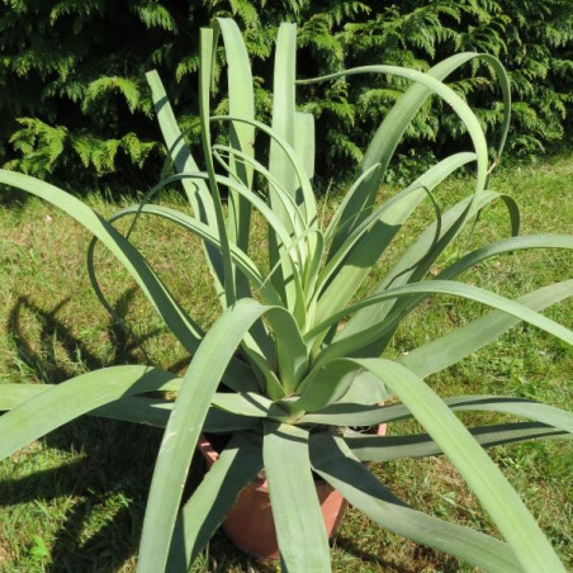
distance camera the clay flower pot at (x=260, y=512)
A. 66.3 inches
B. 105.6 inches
A
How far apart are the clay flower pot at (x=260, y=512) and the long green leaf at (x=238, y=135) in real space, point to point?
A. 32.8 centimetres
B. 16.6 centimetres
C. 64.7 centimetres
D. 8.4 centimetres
C
